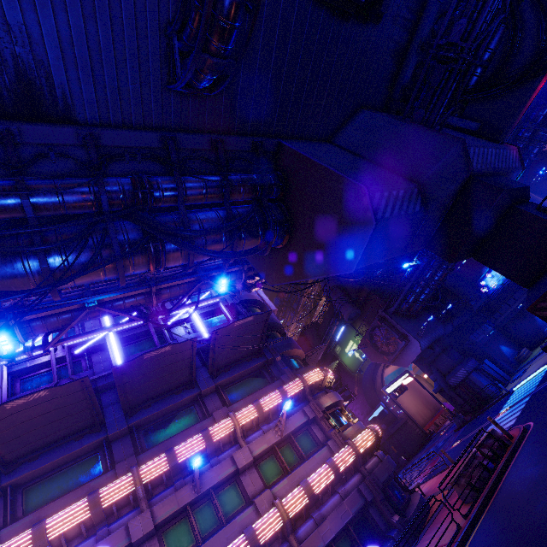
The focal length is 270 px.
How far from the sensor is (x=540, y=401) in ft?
54.4

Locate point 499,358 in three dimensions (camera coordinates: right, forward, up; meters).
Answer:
(25.83, 31.25, -9.72)

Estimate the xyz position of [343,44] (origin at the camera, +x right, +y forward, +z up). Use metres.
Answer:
(2.43, 9.54, 8.00)

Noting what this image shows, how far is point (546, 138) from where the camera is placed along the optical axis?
2106 cm

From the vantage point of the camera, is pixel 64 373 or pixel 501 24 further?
pixel 64 373

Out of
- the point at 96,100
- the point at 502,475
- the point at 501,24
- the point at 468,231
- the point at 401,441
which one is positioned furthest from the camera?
the point at 401,441

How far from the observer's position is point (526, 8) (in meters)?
9.98

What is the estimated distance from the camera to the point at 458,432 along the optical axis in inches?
1133

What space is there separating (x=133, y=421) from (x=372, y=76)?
20076 millimetres

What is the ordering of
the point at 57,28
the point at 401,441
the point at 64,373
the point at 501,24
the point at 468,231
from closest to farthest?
the point at 57,28
the point at 468,231
the point at 501,24
the point at 64,373
the point at 401,441

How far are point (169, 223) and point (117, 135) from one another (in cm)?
254

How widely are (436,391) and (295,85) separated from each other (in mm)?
38192

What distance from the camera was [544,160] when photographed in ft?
124

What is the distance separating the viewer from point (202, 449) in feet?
46.8

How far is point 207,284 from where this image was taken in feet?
49.1

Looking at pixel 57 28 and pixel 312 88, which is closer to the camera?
pixel 57 28

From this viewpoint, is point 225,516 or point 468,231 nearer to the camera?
point 468,231

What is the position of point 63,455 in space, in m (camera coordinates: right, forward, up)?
(-10.04, 13.09, -8.69)

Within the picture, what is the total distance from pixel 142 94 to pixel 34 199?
3.77m

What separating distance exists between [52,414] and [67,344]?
5788mm

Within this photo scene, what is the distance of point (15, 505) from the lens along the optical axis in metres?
11.8

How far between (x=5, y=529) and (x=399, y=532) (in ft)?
56.1

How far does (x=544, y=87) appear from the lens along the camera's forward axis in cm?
1933
